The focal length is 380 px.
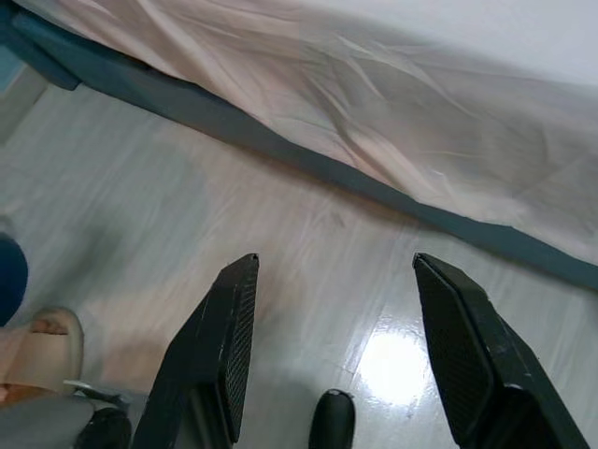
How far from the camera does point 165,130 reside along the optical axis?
2.650 ft

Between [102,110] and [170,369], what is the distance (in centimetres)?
92.1

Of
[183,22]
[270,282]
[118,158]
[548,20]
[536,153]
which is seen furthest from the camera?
[118,158]

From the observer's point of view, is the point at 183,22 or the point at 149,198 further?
the point at 149,198

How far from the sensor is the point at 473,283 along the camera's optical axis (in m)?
0.09

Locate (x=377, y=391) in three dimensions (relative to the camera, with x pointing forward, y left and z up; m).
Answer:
(0.630, -0.126, -0.280)

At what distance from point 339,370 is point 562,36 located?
1.803 feet

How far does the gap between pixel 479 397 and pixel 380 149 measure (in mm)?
390

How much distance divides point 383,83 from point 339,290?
0.42 metres

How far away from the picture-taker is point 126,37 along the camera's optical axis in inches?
19.12

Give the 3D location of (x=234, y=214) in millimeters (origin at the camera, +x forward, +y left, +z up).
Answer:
(736, 129, 14)

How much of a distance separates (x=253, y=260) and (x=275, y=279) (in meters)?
0.59

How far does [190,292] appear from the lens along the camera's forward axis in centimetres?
70.1

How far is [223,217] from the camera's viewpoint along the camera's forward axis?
738mm

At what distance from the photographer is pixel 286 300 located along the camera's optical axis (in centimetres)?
67.2

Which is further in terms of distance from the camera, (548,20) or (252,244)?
(252,244)

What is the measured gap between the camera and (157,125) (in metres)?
0.81

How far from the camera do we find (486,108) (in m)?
0.31

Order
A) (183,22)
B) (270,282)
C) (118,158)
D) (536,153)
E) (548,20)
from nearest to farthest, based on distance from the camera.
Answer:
(548,20) < (536,153) < (183,22) < (270,282) < (118,158)

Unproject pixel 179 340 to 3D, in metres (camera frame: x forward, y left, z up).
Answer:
(0.075, 0.024, -0.024)

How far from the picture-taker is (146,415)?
6.2cm

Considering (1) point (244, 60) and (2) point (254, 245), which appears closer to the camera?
(1) point (244, 60)

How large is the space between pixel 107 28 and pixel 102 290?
46.5 centimetres
